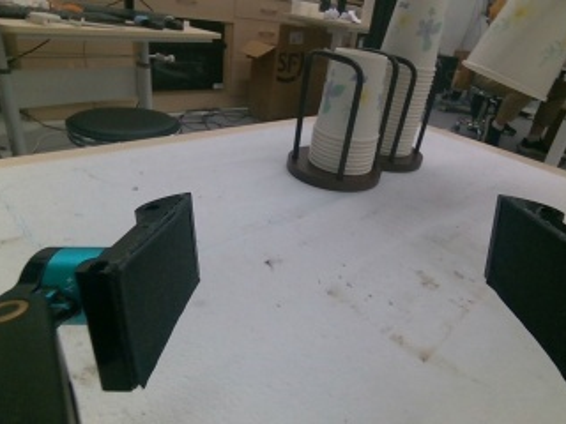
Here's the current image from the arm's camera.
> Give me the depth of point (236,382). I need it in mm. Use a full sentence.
Measured from the camera, point (236,382) is 188 mm away.
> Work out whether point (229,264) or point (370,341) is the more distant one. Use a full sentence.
When point (229,264) and point (370,341) are compared by camera distance, the farther is point (229,264).
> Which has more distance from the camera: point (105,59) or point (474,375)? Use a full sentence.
Of the pair point (474,375) and point (105,59), the one farther out is point (105,59).
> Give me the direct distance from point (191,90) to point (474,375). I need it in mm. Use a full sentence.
Point (474,375) lies at a distance from point (191,90) of about 2954 mm.
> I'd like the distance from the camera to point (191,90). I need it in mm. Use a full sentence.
In this image, the depth of point (191,90) is roughly 2880 mm.
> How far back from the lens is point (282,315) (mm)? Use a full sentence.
In this image, the depth of point (282,315) is roughly 232 mm.
